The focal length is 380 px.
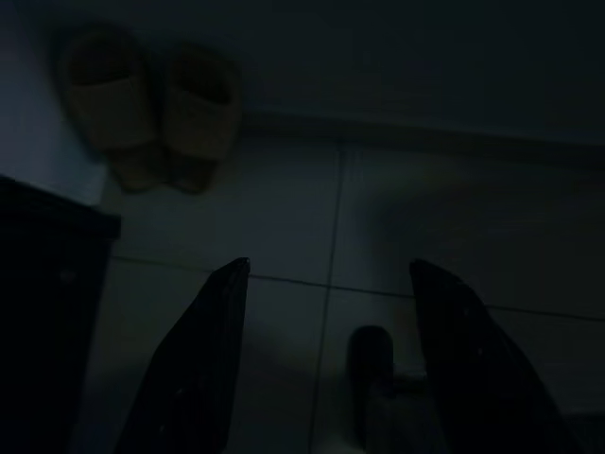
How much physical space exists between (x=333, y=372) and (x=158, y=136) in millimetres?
454

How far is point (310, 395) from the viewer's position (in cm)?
60.8

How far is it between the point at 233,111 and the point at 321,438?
20.26 inches

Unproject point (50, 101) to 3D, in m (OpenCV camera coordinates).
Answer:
(-0.324, -0.162, 0.480)

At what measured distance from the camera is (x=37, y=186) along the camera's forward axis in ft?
1.585

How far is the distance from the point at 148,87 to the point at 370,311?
1.571 ft

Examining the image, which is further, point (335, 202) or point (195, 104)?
point (335, 202)

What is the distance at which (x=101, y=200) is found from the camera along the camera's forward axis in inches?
24.39

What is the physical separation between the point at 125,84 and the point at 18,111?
0.403 feet

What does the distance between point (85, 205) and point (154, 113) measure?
17.8 cm

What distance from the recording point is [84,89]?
466 mm

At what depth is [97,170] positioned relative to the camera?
1.936 ft

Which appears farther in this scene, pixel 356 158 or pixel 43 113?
pixel 356 158

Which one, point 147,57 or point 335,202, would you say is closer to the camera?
point 147,57

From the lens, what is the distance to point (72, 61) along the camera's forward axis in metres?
0.456

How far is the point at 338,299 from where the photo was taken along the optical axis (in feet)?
2.100

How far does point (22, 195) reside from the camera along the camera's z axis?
418 mm

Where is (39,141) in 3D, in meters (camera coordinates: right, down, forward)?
(-0.335, -0.110, 0.476)

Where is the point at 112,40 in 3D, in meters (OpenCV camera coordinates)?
(-0.234, -0.230, 0.459)

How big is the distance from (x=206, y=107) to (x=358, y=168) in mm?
306

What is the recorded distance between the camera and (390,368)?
0.600 metres
